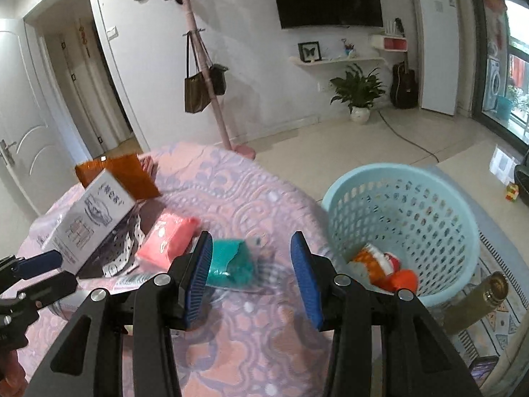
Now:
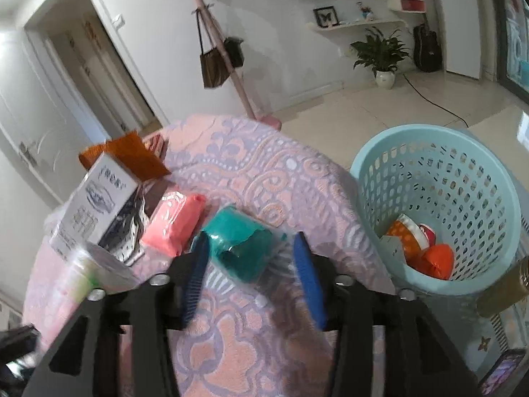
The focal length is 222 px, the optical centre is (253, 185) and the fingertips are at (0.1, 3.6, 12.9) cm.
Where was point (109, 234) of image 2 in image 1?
[103, 246]
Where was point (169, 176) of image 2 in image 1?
[160, 198]
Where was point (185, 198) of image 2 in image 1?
[181, 219]
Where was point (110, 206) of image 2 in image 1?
[107, 220]
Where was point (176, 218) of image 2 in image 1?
[173, 236]
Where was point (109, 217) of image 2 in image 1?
[105, 230]
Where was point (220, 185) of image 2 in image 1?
[210, 210]
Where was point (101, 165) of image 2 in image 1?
[101, 181]
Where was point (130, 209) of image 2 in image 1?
[124, 225]
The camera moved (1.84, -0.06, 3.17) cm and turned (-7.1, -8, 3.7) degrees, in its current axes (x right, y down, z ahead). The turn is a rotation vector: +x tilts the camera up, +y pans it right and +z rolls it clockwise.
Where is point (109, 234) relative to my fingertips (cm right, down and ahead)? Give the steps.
In image 1: (103, 246)
Lens distortion: too large to triangulate
Estimated depth ≈ 18.9 cm
Right of the camera ≈ -14.8 cm
Down from the camera ≈ 5.0 cm
Offset = (right, down, depth) - fingertips = (-14.8, 5.0, 18.9) - (0.1, 3.6, 12.9) = (-14.9, 1.4, 6.0) cm
Would closing now pinch that exact spot? no
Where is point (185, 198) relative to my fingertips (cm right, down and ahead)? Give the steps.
In image 1: (181, 219)
Lens distortion: small
Without the rotation = (181, 219) rotated by (7.1, 8, -3.7) degrees = (216, 194)
Shift in x = 216 - 185 = 31 px
Pixels from centre = 216 - 253 = -37 px
Depth = (focal length · move right - pixels from centre · move ahead) / shift = (222 · 1.84 - (-37) · 3.17) / 31 = (408.48 - (-117.29)) / 31 = 525.77 / 31 = 17.0 cm
Right of the camera ≈ -5.4 cm
Down from the camera ≈ 1.0 cm
Offset = (right, down, depth) - fingertips = (-5.4, 1.0, 17.0) - (0.1, 3.6, 12.9) = (-5.5, -2.6, 4.1) cm
Would closing now pinch that exact spot? no
